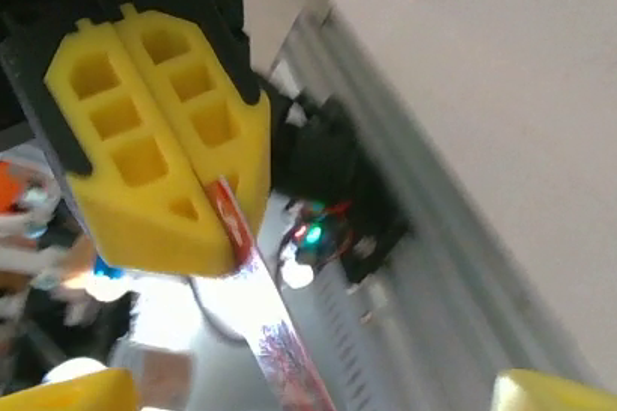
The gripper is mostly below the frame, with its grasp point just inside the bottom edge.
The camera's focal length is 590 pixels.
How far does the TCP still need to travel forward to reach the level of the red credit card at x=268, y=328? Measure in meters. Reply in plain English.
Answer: Measured along the approach axis, the fingertips are short of the red credit card at x=268, y=328 by 0.039 meters.
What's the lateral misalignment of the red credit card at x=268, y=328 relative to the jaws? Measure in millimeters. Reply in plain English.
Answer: The lateral offset of the red credit card at x=268, y=328 from the gripper fingertips is 11 millimeters left.
